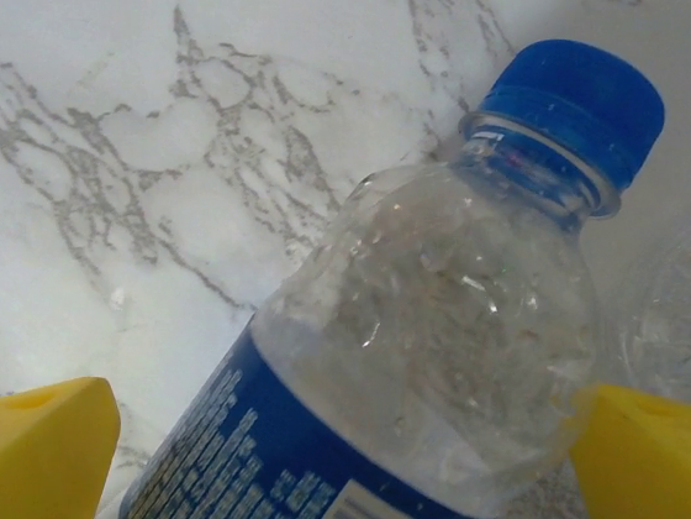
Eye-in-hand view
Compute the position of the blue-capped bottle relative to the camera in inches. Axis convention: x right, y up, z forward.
(0.3, -0.8, 2.6)

